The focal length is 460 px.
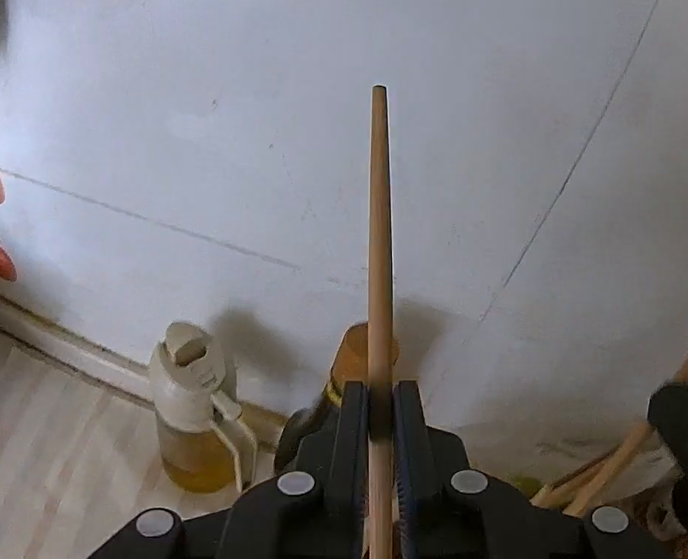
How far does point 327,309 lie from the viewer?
0.995 feet

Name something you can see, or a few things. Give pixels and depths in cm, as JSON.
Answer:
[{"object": "oil bottle", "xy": [195, 424], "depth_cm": 29.2}, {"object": "pale counter", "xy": [24, 483], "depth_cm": 32.3}, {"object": "white tiled wall", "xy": [447, 67], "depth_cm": 18.6}]

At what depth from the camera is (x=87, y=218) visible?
297mm

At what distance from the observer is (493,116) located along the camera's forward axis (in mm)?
196

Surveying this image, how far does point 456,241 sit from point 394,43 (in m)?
0.114

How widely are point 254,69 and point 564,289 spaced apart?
21.4 centimetres

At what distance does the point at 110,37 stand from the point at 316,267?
187 mm

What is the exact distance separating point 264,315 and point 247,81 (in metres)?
0.168

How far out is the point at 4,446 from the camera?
339 mm

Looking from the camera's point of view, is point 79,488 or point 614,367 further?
point 79,488

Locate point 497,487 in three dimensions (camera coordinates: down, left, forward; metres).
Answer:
(0.040, -0.029, 0.077)

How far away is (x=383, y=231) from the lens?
0.422ft

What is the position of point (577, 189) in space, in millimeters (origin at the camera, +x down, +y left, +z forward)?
(-46, -119, 209)

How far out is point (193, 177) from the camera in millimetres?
255

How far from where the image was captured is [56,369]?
419 millimetres

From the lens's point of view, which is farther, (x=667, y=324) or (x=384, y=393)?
(x=667, y=324)

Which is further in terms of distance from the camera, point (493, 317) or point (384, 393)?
point (493, 317)

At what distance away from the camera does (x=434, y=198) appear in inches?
9.15
